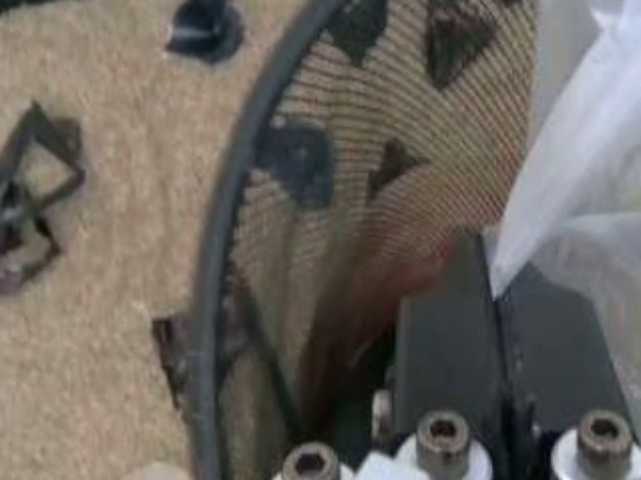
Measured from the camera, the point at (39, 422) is 16.5 inches away.
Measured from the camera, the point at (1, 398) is 16.6 inches away.
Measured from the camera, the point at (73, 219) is 18.0 inches away.
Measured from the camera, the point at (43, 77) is 19.2 inches away.
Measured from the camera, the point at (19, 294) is 17.4 inches away.
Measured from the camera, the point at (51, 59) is 19.4 inches away.
